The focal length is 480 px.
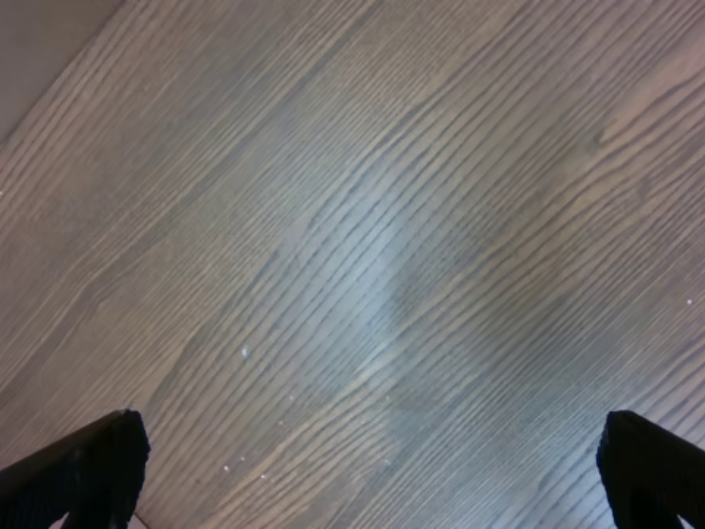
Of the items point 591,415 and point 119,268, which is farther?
point 119,268

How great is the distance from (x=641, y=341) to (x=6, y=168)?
0.573 m

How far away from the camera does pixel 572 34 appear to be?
1.209 feet

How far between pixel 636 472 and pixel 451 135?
0.336 metres

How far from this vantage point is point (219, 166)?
41.5 cm

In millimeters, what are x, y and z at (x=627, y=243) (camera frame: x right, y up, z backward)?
(216, 17, -366)

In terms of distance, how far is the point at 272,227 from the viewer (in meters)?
0.409

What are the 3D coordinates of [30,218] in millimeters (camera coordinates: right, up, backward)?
(-297, 43, -444)

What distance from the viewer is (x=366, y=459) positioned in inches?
15.80

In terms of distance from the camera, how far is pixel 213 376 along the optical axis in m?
0.421

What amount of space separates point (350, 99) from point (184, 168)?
15.7cm

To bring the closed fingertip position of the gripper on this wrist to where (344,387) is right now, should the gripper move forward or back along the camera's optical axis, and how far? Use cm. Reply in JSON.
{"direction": "forward", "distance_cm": 30.8}

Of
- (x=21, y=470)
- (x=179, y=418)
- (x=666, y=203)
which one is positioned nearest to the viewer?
(x=21, y=470)

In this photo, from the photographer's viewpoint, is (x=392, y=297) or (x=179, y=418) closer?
(x=392, y=297)

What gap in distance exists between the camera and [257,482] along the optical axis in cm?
41.7

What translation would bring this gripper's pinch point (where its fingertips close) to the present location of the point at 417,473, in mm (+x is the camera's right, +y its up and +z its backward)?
(52, -140, -300)

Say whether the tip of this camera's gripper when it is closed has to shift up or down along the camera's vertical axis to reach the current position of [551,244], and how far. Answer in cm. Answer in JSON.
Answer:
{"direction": "up", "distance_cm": 5.0}

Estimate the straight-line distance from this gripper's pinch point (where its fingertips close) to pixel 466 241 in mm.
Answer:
308

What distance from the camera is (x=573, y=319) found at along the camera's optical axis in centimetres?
37.3

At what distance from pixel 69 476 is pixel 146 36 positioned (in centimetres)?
44.2

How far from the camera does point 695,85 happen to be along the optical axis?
0.355 metres

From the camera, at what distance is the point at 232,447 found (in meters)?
0.419

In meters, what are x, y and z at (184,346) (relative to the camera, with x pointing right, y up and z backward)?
(-0.148, -0.072, -0.424)

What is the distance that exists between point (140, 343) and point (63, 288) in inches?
3.50

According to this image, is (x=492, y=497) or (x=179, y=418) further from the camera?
(x=179, y=418)

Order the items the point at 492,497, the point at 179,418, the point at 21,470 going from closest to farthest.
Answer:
the point at 21,470 → the point at 492,497 → the point at 179,418

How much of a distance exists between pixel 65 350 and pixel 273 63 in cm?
32.0
